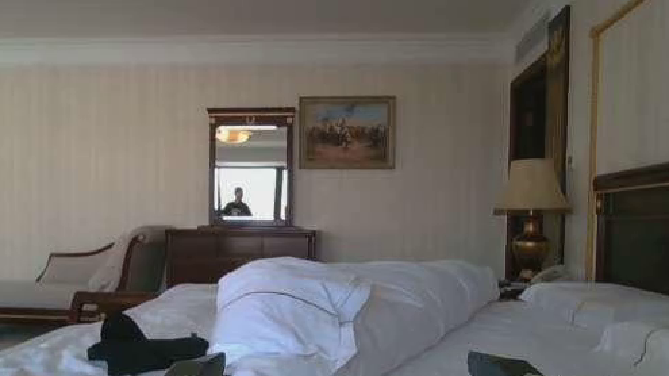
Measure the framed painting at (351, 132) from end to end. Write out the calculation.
Real size ~ 78.2 cm
Endpoints: (300, 132), (393, 132)
Size in pixels = 393 - 300 = 93 px
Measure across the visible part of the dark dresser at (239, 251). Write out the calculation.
Real size ~ 115.1 cm
Endpoints: (166, 257), (314, 246)
Size in pixels = sqrt((314 - 166)**2 + (257 - 246)**2) = 148 px
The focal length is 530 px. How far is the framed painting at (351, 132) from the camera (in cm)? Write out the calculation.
Distance from the camera = focal length * real size / size in pixels = 530 * 78.2 / 93 = 445.7 cm
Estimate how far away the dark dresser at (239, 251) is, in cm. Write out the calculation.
Distance from the camera = focal length * real size / size in pixels = 530 * 115.1 / 148 = 412.2 cm
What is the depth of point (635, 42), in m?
2.443
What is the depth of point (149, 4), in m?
3.808
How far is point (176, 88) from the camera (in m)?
4.555
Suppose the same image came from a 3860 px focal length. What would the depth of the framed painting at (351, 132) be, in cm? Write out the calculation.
Distance from the camera = focal length * real size / size in pixels = 3860 * 78.2 / 93 = 3245.7 cm
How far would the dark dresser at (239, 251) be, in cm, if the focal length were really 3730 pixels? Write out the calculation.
Distance from the camera = focal length * real size / size in pixels = 3730 * 115.1 / 148 = 2900.8 cm
